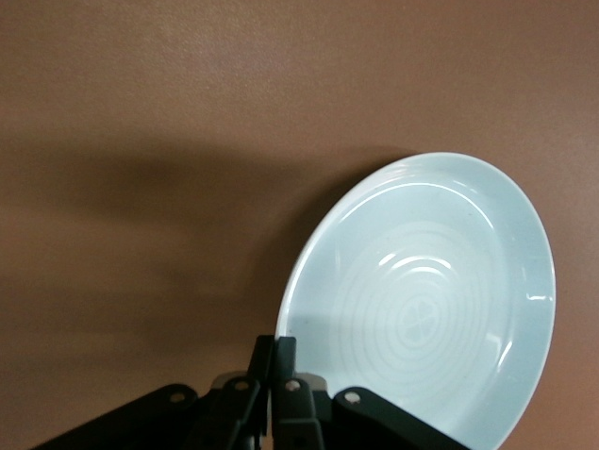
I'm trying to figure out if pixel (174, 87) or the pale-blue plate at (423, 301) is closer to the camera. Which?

pixel (174, 87)

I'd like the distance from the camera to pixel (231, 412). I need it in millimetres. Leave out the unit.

103

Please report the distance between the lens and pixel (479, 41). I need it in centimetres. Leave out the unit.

18.5

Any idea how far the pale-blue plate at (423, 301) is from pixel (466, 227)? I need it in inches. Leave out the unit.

1.8

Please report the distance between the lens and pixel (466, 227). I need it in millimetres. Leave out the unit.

196

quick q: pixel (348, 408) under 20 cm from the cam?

yes

